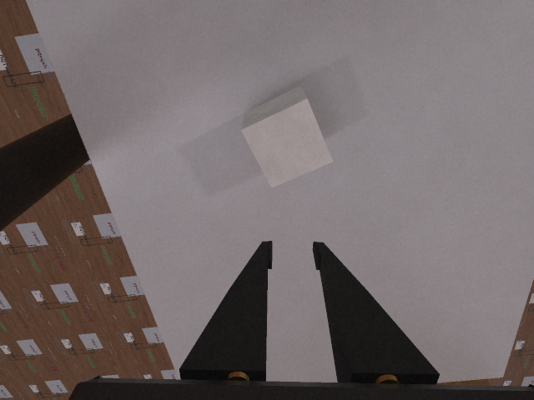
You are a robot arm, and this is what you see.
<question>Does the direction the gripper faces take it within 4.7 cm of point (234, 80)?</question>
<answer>no</answer>
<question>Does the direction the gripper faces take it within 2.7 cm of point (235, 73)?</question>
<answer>no</answer>
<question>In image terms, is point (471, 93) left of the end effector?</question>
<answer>no</answer>
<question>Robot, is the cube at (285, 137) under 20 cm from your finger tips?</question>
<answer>yes</answer>
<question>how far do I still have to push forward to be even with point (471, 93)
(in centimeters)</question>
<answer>21.3</answer>
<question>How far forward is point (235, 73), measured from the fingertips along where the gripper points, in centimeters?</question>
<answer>20.8</answer>
